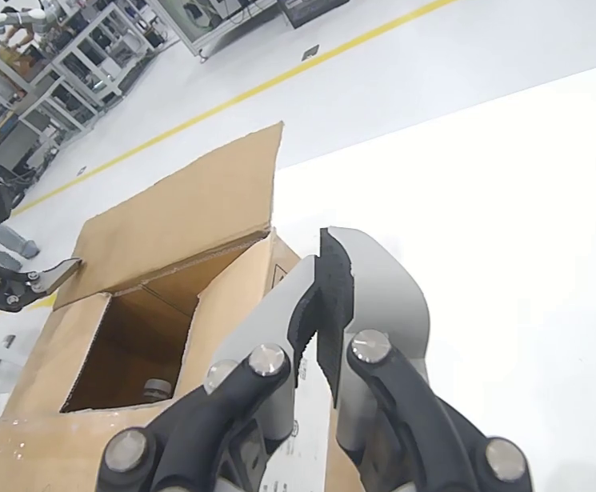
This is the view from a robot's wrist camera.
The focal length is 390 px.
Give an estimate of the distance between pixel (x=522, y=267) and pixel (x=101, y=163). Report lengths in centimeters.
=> 392.5 centimeters
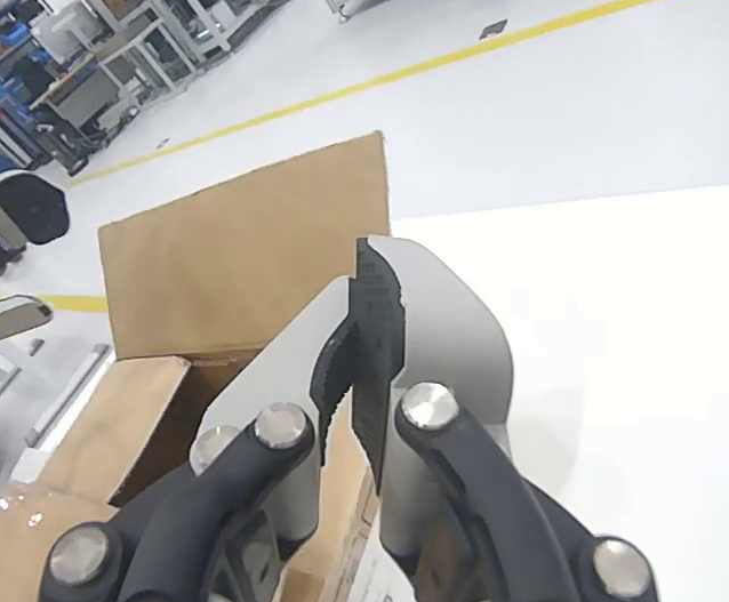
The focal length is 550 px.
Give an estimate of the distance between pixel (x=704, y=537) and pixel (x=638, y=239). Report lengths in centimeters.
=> 24.5 centimeters
